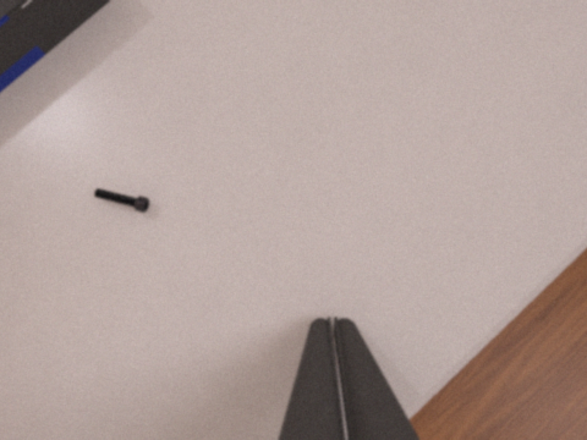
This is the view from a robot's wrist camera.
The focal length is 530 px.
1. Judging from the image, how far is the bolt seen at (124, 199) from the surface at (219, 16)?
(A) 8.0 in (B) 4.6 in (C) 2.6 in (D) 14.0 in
(C) 2.6 in
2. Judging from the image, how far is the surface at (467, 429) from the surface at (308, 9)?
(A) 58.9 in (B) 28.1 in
(B) 28.1 in
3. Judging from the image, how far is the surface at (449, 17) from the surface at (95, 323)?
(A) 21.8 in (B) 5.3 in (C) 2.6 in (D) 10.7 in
(B) 5.3 in
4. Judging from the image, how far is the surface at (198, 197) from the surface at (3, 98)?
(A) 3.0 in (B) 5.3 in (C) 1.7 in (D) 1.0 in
(A) 3.0 in
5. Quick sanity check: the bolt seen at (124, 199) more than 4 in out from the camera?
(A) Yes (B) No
(A) Yes
